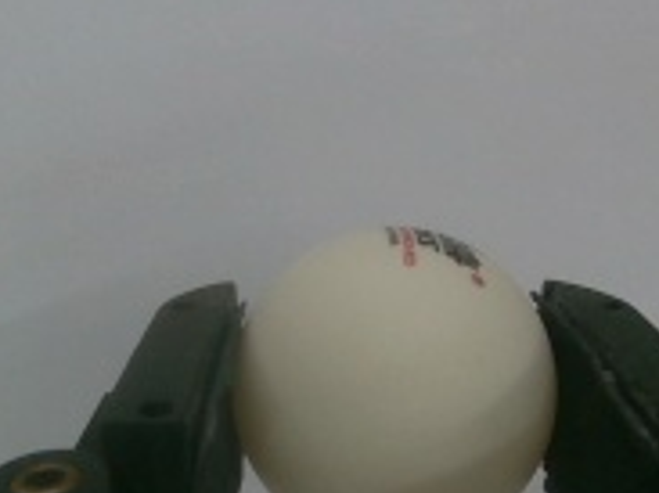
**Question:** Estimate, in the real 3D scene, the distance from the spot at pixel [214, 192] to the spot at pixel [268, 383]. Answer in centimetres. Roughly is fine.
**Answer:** 12

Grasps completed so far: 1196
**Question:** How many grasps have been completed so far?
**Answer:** 1196 grasps

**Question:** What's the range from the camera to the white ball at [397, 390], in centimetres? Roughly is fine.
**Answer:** 7

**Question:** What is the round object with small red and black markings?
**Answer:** It is a white ball that looks like a table tennis ball.

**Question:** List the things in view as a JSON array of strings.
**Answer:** ["white ball", "left gripper finger", "right gripper finger", "plain pale grey background"]

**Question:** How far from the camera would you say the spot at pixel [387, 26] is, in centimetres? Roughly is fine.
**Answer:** 24

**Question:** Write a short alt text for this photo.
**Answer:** A printed off-white ball sits between two dark gripper fingers against a plain pale background.

